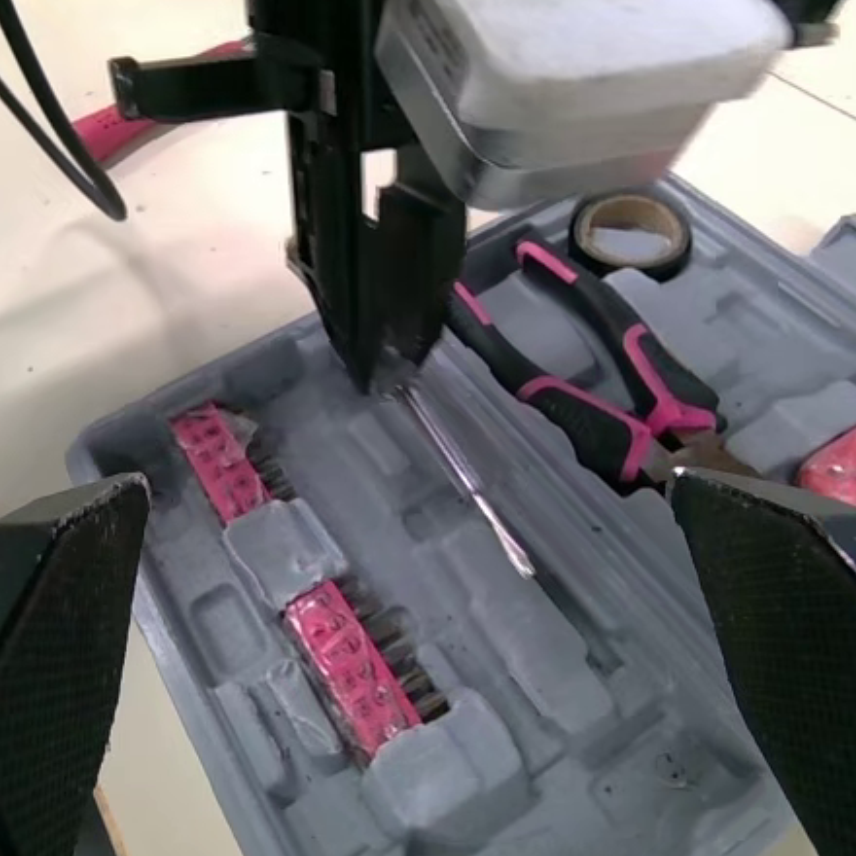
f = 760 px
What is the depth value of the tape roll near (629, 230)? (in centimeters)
29.1 centimeters
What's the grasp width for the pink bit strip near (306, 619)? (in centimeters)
1.7 centimeters
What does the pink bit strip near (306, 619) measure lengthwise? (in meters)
0.044 meters
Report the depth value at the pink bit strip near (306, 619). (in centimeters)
20.8 centimeters
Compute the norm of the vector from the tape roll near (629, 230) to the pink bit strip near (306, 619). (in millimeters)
196 millimeters
